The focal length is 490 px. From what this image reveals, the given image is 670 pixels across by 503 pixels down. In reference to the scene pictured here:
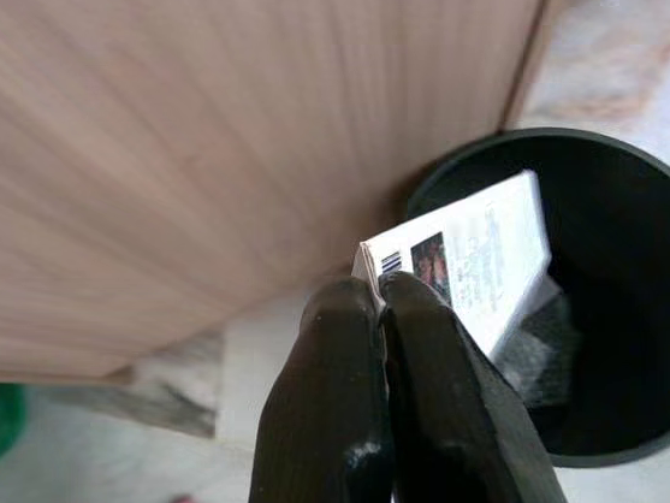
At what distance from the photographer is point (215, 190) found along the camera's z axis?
1.213 feet

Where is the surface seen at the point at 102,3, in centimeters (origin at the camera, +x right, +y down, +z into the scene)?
(-9.6, -10.3, 20.0)

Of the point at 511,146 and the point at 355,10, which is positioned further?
the point at 511,146

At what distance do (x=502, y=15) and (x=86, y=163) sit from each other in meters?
0.280

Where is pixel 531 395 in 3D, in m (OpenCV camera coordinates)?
(0.214, 0.157, 0.530)

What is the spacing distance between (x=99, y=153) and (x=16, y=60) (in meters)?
0.076

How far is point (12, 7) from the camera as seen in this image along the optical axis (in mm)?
186

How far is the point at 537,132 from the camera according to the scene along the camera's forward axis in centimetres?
44.4

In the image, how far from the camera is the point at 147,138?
0.284 meters

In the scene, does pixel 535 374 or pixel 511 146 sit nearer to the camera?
pixel 511 146

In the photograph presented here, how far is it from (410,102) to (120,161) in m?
0.212

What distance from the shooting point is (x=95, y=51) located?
21.8cm

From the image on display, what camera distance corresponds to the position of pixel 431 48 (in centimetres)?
32.3

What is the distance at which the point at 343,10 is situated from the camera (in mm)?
259

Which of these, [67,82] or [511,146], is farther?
[511,146]

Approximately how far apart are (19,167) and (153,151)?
71 mm

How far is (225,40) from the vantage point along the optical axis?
244 mm
